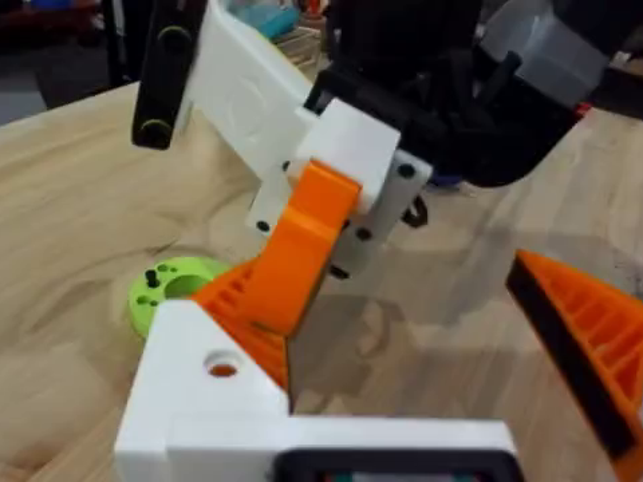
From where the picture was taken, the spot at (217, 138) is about 62 cm away.
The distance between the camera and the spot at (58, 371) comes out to 32 cm.
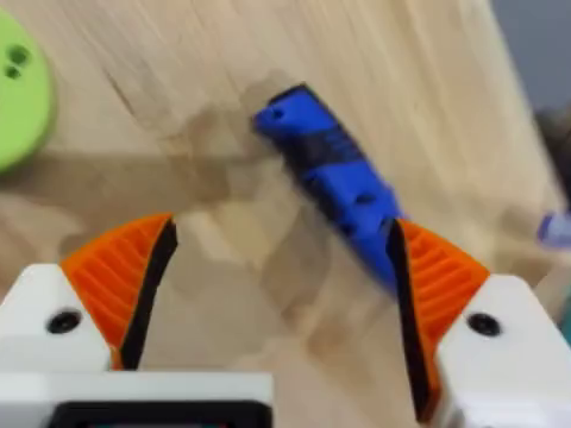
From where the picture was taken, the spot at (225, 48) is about 29 cm away.
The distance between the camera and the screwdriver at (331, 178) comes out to 29 cm.
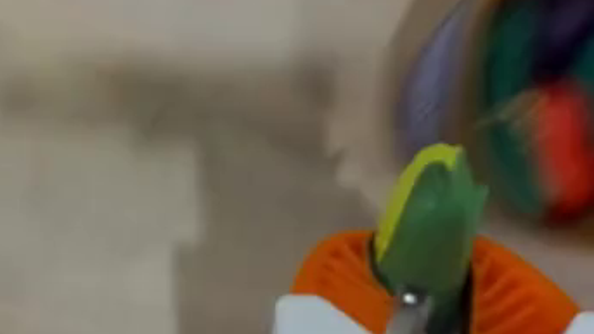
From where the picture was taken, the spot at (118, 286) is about 33 cm away.
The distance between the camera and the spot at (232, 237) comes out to 34 cm.
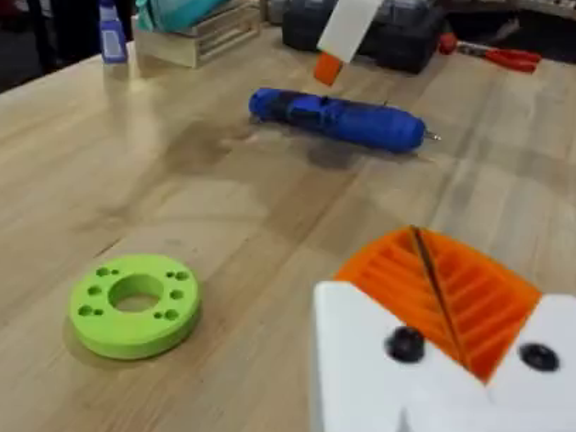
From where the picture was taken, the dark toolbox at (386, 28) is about 77 cm away.
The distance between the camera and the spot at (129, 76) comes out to 72 cm.
